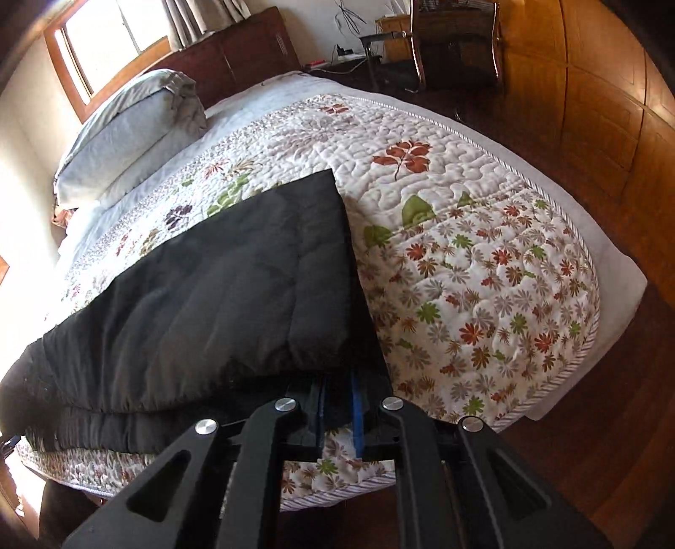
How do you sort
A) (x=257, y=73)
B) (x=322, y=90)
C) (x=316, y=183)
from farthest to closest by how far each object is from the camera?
(x=257, y=73) → (x=322, y=90) → (x=316, y=183)

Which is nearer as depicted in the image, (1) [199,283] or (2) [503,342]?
(2) [503,342]

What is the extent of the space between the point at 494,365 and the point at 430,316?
0.155 feet

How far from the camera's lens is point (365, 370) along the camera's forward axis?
100mm

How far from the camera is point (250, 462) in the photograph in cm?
5.1

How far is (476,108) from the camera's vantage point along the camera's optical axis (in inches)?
40.21

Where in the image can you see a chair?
[456, 42]

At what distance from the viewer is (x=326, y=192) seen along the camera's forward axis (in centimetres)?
18.4

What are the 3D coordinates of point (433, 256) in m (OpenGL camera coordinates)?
(0.062, 0.020, -0.159)

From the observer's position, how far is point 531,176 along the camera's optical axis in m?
0.181

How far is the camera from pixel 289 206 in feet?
0.601

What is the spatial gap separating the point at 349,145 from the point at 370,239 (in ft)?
0.551

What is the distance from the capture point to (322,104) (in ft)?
1.500

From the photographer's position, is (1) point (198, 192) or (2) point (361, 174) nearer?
(2) point (361, 174)

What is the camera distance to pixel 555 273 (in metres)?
0.128

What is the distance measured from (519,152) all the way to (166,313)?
142.2cm

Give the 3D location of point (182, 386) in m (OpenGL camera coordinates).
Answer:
(-0.090, -0.057, -0.122)

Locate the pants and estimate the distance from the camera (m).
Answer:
(220, 287), 0.153 m

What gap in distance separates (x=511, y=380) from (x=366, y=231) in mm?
140
